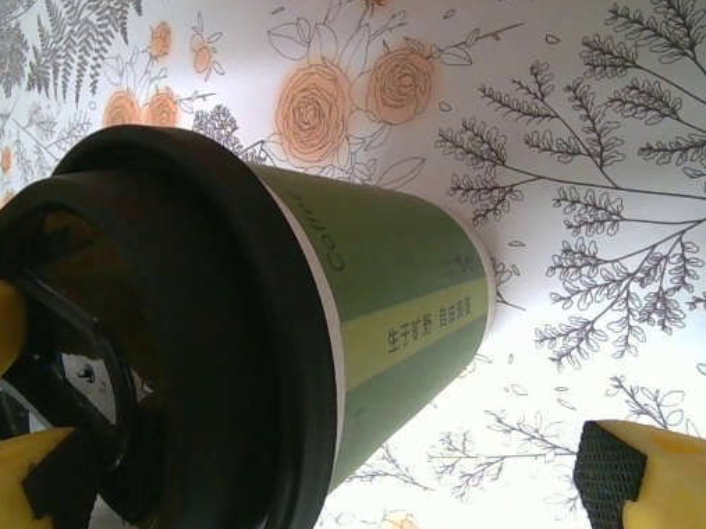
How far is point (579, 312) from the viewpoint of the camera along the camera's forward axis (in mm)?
158

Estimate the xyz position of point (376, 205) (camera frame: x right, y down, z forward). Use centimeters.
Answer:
(0.5, -1.4, 12.4)

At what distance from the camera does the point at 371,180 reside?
19.9 centimetres

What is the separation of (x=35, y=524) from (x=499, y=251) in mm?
138

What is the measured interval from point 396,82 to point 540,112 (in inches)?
2.10

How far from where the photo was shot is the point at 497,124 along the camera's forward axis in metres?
0.17

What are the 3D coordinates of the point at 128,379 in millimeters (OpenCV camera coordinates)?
(-36, 18, 86)

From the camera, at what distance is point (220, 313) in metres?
0.08

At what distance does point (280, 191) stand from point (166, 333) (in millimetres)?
34

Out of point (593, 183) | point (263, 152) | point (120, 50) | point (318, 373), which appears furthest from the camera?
point (120, 50)

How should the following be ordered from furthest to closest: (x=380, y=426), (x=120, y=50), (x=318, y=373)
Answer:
1. (x=120, y=50)
2. (x=380, y=426)
3. (x=318, y=373)

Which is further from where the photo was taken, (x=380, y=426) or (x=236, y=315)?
(x=380, y=426)

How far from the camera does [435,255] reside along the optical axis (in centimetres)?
13.0

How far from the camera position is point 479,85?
171 millimetres

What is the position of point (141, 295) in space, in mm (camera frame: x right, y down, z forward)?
(-30, 4, 76)

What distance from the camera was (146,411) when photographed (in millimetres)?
87

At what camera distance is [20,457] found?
77mm

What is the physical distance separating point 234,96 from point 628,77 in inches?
6.38

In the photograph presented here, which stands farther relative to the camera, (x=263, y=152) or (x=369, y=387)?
(x=263, y=152)

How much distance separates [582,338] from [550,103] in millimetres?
69

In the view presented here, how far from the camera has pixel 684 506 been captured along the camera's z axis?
7.1 cm

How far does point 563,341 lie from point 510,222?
39mm

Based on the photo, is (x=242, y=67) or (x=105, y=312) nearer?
(x=105, y=312)
